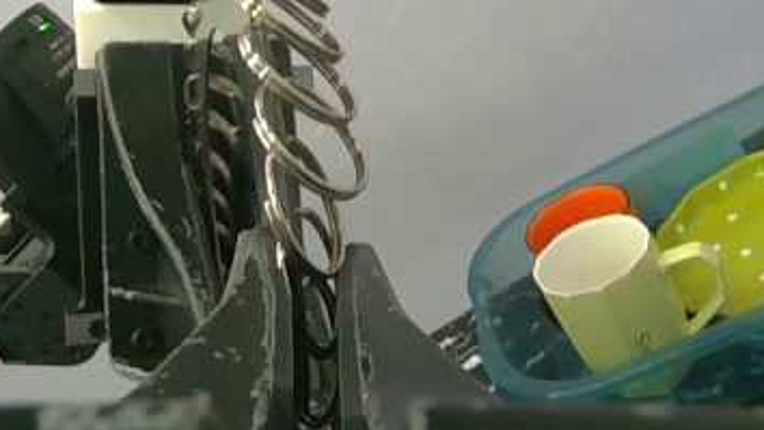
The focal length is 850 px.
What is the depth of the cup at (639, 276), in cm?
53.8
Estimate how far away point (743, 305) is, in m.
0.58
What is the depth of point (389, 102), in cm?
80.7
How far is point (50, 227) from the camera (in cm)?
33.6
